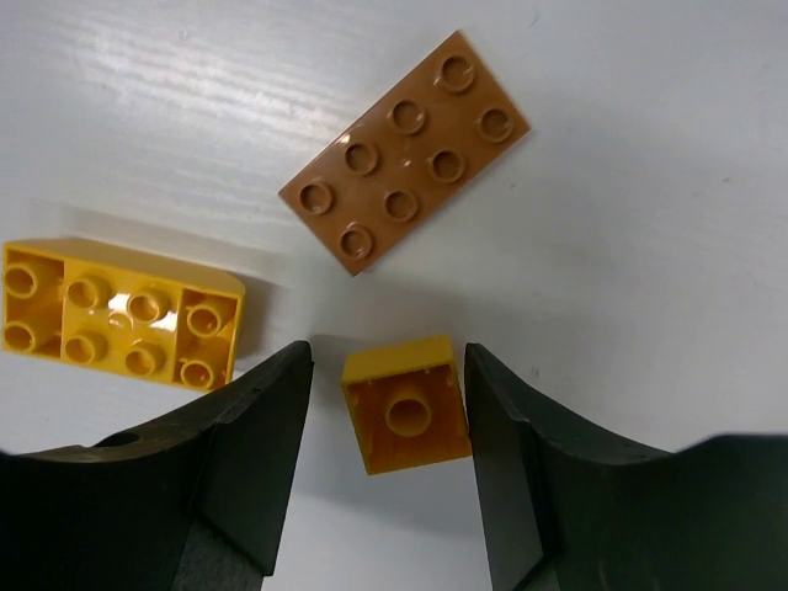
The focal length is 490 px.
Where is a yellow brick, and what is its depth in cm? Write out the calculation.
Pixel: (91, 304)
Edge pixels: (105, 369), (130, 250)
Size in pixels = √((130 − 105)² + (369 − 250)²) = 122 px
Actual size ≈ 3.4 cm
Distance = focal length × actual size / size in pixels = 490 × 3.4 / 122 = 13.7 cm
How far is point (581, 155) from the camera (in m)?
0.14
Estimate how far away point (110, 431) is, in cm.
15.9
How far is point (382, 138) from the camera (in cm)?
12.7
